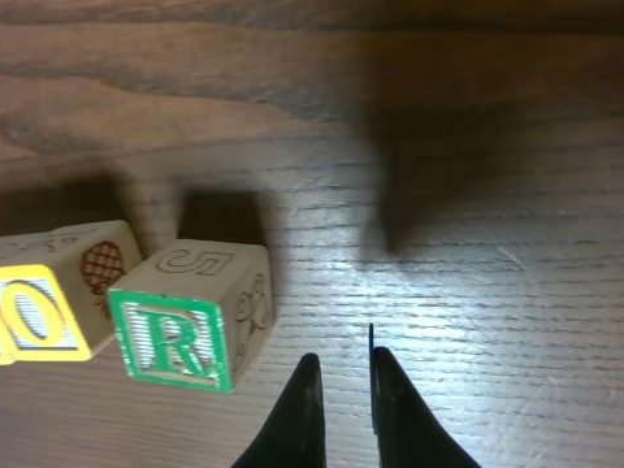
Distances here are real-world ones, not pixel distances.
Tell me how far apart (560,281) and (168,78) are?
112 millimetres

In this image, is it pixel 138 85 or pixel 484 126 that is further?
pixel 138 85

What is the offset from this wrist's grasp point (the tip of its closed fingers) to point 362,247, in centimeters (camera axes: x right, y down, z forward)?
(0.8, -3.1, 1.9)

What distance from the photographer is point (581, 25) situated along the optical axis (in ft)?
0.265

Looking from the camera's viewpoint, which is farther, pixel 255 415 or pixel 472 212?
pixel 255 415

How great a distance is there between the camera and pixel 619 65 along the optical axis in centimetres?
8.1

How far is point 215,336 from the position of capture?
3.92 inches

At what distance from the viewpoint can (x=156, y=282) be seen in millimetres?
105

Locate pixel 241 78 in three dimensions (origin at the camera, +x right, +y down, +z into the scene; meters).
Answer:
(-0.017, -0.038, 0.105)

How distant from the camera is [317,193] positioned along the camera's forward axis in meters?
0.111

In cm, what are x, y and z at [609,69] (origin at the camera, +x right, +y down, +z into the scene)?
(6.1, -3.4, 8.2)

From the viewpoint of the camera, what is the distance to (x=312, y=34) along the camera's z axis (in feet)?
0.316

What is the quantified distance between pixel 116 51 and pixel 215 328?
0.076 metres

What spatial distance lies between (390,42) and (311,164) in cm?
3.4

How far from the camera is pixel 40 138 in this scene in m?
0.130

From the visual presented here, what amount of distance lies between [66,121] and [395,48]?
0.095m

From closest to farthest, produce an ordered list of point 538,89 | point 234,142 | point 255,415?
point 538,89 → point 234,142 → point 255,415

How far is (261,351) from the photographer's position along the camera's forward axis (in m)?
0.138

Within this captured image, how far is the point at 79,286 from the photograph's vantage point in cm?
11.3

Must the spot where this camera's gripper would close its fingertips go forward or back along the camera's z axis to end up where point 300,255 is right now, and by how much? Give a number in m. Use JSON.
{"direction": "forward", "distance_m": 0.025}

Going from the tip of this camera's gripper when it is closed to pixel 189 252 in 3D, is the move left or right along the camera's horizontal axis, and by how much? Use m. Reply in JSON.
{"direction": "left", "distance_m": 0.039}

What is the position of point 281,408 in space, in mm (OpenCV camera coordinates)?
(-5, 28, 69)

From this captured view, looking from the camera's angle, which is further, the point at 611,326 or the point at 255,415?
the point at 255,415

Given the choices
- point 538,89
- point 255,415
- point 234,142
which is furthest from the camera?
point 255,415

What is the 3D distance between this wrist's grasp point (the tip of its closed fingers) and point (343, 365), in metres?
0.037

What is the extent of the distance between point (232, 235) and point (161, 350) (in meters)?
0.036

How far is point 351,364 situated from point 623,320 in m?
0.074
